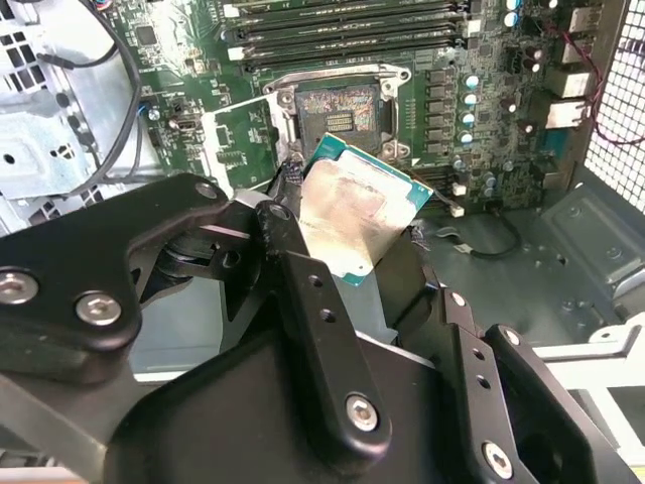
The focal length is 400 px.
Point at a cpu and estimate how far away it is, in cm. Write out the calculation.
Pixel: (348, 207)
Edge pixels: (301, 186), (394, 238)
Apparent size = √((394 − 301)² + (238 − 186)²) = 107 px
Physical size ≈ 4.0 cm
Distance from the camera = focal length × physical size ÷ apparent size = 400 × 4.0 ÷ 107 = 15.0 cm
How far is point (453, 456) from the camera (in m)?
0.07
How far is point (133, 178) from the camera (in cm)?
33.9
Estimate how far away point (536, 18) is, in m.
0.25
